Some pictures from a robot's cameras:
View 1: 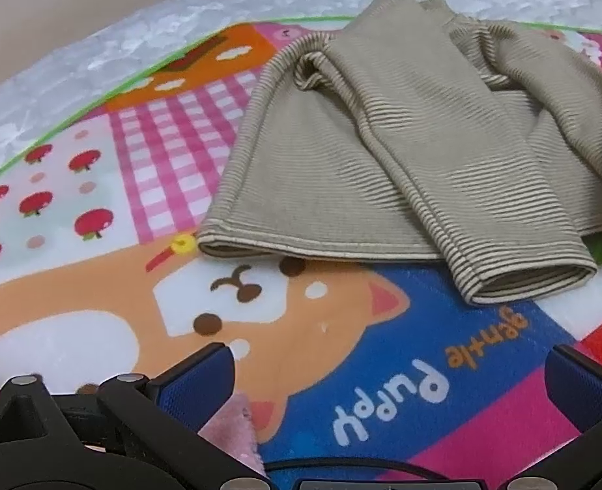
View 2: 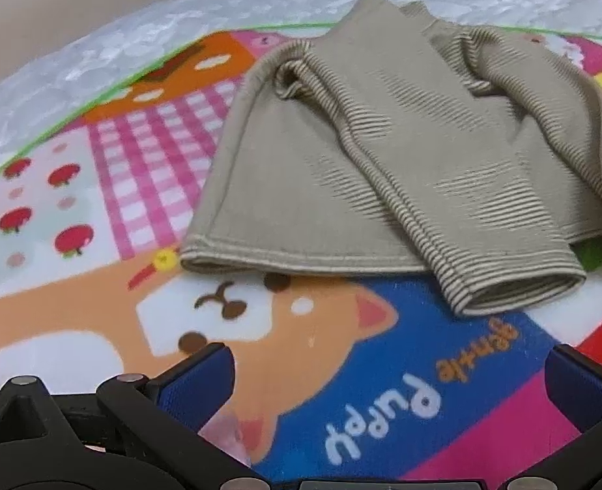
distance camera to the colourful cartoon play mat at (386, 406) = 22.3 centimetres
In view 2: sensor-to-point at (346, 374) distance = 23.7 centimetres
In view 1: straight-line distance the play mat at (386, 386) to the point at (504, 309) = 7.9 centimetres
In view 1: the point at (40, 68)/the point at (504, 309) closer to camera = The point at (504, 309)
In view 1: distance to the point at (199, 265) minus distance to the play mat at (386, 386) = 6.4 centimetres
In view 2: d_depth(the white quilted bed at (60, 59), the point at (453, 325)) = 34.4 centimetres
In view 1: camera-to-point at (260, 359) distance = 24.6 centimetres
